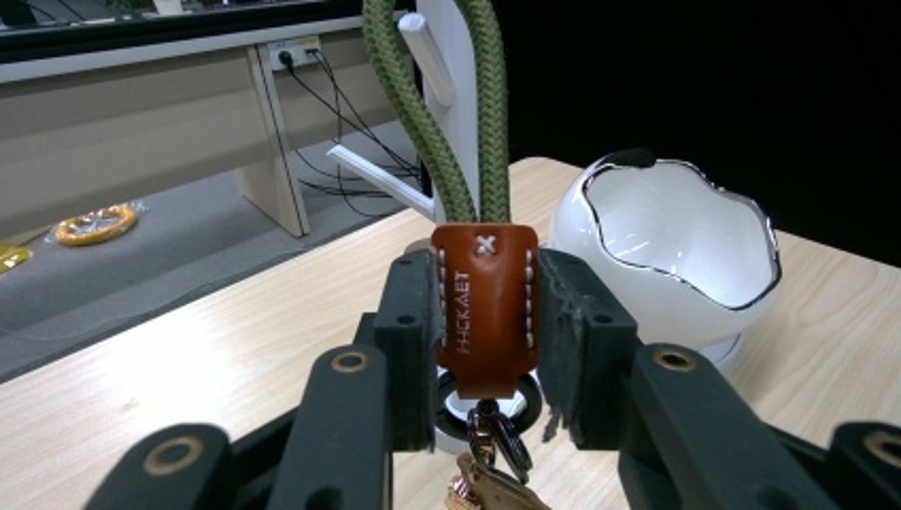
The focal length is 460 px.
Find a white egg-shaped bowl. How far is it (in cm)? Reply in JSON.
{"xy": [681, 245], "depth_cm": 32.4}
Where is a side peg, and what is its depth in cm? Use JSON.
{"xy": [428, 49], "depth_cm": 14.0}
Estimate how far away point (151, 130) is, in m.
1.237
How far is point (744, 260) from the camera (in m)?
0.286
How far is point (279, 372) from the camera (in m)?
0.310
